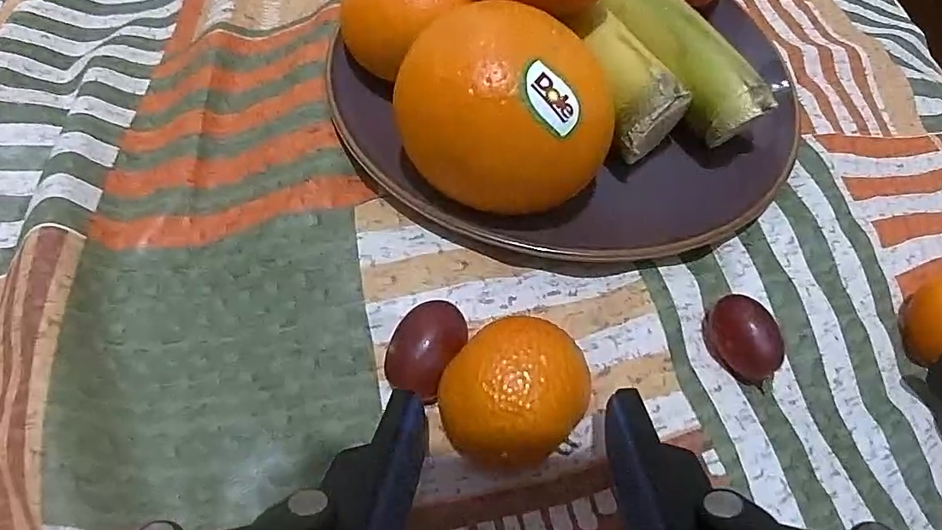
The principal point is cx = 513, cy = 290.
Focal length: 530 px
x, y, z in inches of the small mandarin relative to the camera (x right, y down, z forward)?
(0.0, 1.0, 4.4)
